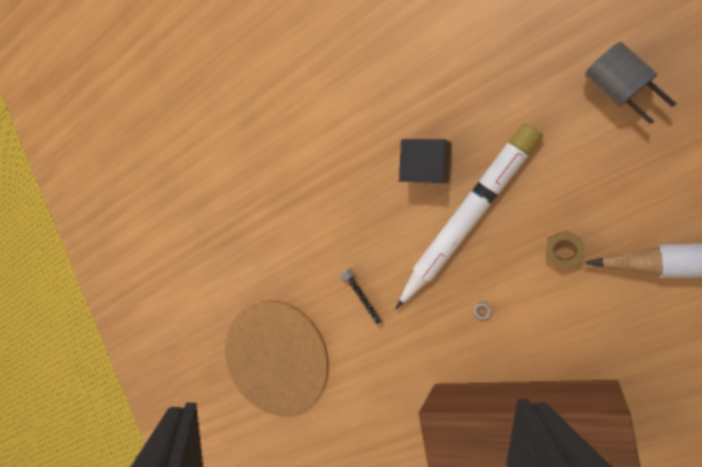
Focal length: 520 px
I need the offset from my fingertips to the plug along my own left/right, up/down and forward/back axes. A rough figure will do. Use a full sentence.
The three-part move needed to put the fingertips on the plug is 0.16 meters right, 0.04 meters up and 0.20 meters forward.
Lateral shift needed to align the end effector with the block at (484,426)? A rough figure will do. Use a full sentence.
Measured sideways from the fingers, the position of the block at (484,426) is 0.09 meters right.
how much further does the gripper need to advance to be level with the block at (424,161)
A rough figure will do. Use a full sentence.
Looking down the gripper's axis, the fingertips are behind the block at (424,161) by 0.23 meters.
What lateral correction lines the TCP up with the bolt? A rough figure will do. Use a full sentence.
Measured left/right from the fingertips, the bolt sits 0.03 meters right.
